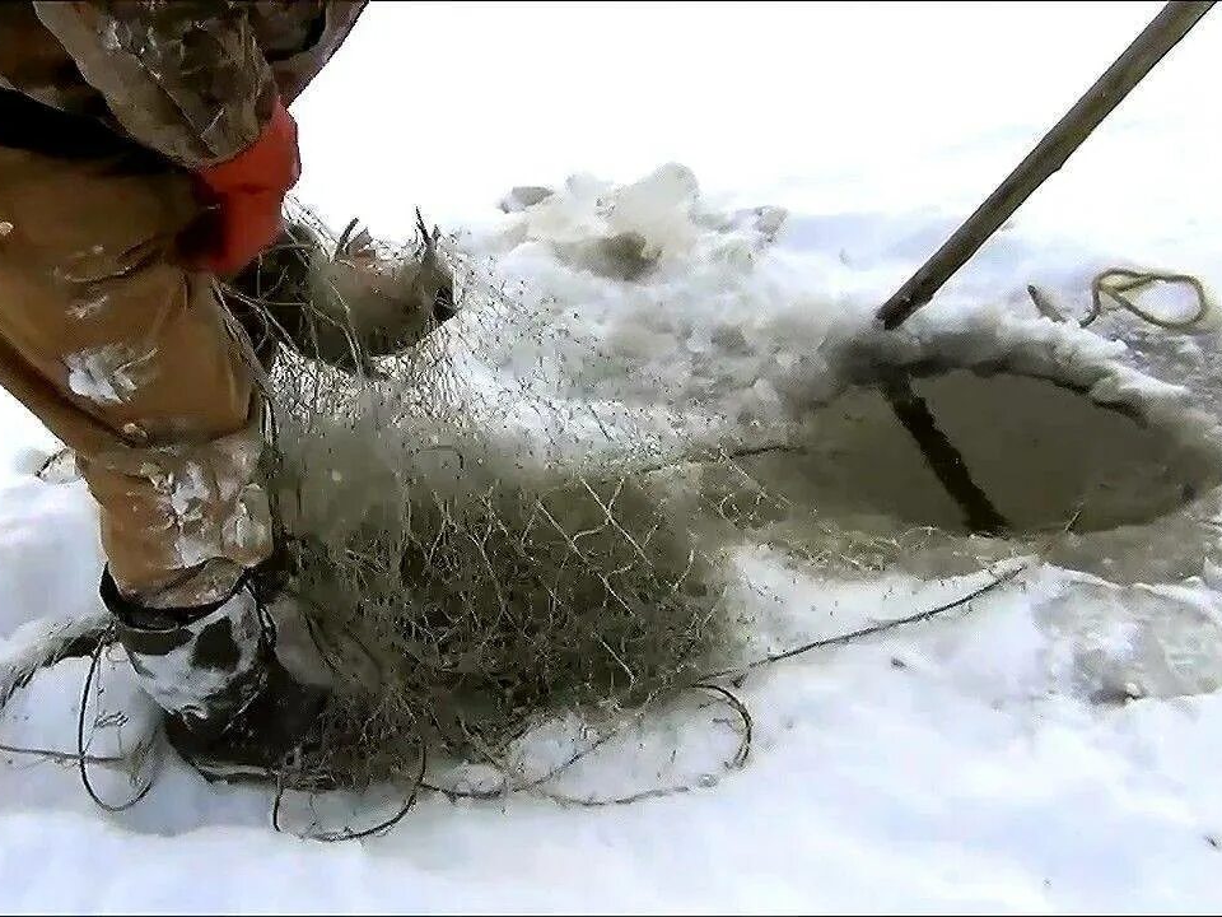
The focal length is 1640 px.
I'd like the real length of the rope at 1119,299, please. (Unit: m)
=> 0.27
Give your best guess for how wide the fishing net at 479,526 is. (Unit: m)
=> 0.49
i need the depth for the fishing net at 479,526
(Unit: m)
=> 1.98
Estimate depth: the orange glove. (Unit: m)
=> 1.49
